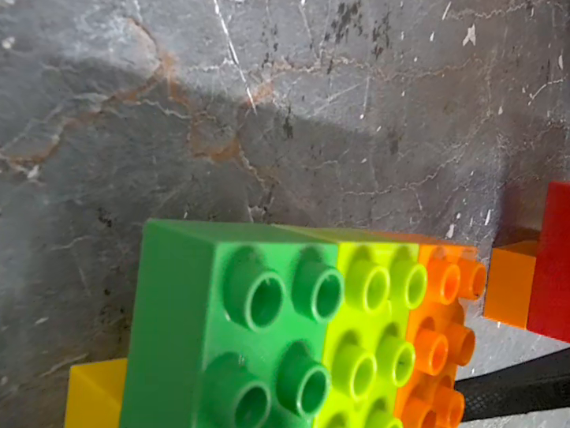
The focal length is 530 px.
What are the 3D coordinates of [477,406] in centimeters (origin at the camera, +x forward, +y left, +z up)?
(16.1, -5.3, -5.1)

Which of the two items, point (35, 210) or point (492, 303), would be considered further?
point (492, 303)

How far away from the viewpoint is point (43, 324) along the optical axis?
9.8cm

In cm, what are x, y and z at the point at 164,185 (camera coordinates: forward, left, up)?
(11.5, 2.7, 0.6)

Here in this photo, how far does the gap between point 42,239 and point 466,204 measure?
18.8 centimetres

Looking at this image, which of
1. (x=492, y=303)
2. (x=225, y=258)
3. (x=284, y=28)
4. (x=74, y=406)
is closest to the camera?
(x=225, y=258)

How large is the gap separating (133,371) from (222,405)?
0.69 inches

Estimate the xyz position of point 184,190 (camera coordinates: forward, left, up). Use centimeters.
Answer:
(12.0, 2.4, 0.5)

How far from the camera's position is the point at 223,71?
0.12 m

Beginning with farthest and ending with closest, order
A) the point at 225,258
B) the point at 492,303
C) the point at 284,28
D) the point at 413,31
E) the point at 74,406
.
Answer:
the point at 492,303, the point at 413,31, the point at 284,28, the point at 74,406, the point at 225,258

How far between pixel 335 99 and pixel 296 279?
81 mm

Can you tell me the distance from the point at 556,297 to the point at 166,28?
0.21m

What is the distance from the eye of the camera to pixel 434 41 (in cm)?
19.9

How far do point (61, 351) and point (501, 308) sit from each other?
218mm

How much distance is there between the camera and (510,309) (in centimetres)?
26.2

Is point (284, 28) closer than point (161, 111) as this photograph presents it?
No

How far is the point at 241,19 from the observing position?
0.13m

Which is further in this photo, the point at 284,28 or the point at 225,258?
the point at 284,28

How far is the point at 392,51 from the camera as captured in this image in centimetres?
17.8

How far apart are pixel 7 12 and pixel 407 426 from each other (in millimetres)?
118

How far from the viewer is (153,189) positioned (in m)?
0.11

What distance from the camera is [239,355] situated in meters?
0.08

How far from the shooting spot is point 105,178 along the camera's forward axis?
0.10m
